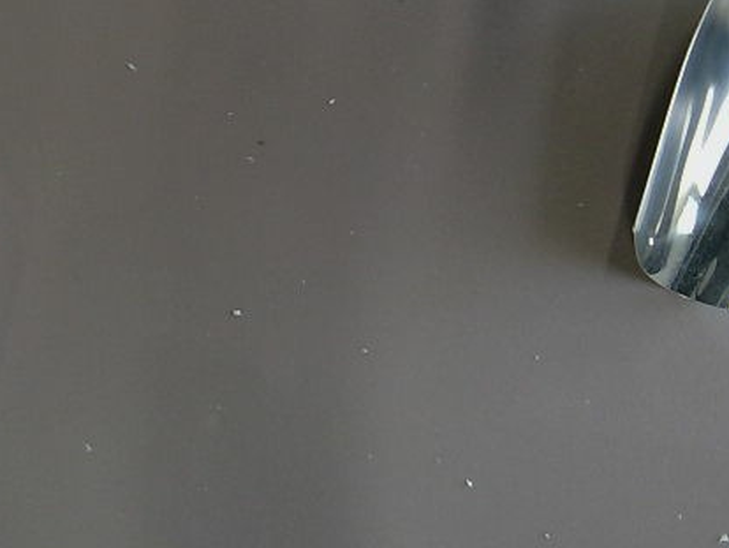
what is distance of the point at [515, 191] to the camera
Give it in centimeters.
33.3

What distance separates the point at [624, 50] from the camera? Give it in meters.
0.329

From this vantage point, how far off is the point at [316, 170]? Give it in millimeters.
335

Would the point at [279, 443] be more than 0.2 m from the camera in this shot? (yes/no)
Yes.

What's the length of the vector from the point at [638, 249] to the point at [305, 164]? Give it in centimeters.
13.4

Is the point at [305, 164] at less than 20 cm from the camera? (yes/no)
No.

